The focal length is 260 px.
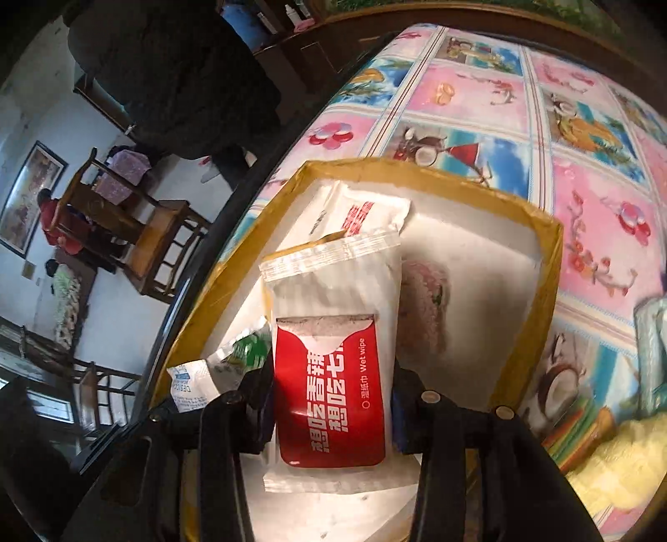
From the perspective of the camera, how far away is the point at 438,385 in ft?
0.381

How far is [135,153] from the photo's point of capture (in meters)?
2.196

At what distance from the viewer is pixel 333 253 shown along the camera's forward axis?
0.106 m

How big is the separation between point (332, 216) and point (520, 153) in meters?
0.162

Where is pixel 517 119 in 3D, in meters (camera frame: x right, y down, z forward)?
(0.170, -0.149, 0.151)

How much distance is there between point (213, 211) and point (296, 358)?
1807 millimetres

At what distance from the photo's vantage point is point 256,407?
7.3cm

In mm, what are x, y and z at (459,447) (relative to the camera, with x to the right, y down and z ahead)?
(34, 43, 50)

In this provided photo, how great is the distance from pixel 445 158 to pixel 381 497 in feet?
0.754

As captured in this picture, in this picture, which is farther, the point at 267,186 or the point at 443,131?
the point at 267,186

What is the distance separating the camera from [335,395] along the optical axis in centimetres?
8.3

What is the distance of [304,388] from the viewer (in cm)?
8.5

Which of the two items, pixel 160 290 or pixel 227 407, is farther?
pixel 160 290

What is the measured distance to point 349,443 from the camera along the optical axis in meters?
0.077

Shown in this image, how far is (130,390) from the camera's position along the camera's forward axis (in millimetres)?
1382

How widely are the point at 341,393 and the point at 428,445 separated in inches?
1.42

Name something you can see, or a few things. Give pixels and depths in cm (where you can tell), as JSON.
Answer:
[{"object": "floral tablecloth", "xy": [479, 96], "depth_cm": 17.7}, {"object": "red-and-white wet wipe pack", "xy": [333, 333], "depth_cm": 9.3}, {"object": "yellow cloth", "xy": [616, 466]}]

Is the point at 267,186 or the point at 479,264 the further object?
the point at 267,186
